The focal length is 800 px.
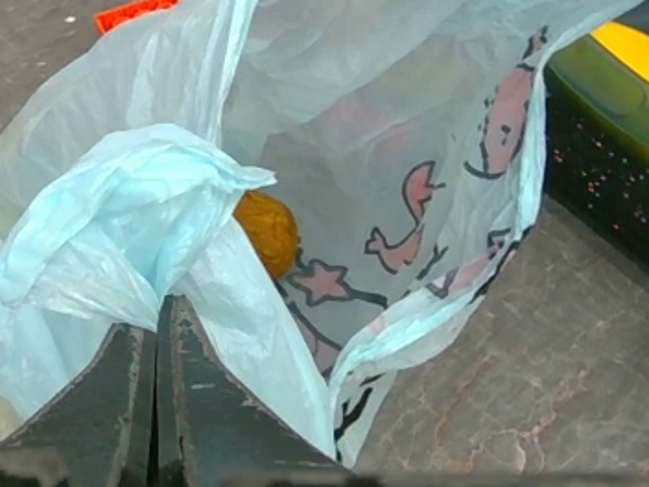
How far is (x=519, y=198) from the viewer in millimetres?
290

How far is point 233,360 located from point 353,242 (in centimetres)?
24.6

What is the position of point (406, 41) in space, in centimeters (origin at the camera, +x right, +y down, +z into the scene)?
(2.7, -7.1, 28.8)

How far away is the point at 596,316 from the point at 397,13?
24.1 cm

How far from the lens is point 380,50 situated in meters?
0.292

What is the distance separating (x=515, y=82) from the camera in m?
0.289

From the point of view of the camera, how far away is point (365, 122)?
1.124ft

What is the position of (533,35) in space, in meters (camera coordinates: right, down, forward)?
(0.067, -0.069, 0.279)

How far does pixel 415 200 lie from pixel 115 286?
0.234 meters

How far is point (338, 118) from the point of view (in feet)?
1.144

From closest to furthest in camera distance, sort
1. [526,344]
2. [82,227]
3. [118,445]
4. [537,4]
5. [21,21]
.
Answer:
[118,445] → [82,227] → [537,4] → [526,344] → [21,21]

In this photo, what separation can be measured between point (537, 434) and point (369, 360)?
0.606ft

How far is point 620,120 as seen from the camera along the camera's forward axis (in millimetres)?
457

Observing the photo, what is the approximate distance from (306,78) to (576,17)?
92 millimetres

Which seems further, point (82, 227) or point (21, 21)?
point (21, 21)

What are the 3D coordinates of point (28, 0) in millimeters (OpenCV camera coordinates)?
(-229, -189, 585)

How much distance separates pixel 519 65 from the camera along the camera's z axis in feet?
0.941

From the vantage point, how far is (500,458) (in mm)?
396

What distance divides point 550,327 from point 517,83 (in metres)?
0.192

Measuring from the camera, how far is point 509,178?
29.5 cm

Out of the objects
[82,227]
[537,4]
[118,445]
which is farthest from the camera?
[537,4]

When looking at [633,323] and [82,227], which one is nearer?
[82,227]

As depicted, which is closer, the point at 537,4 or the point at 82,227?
the point at 82,227
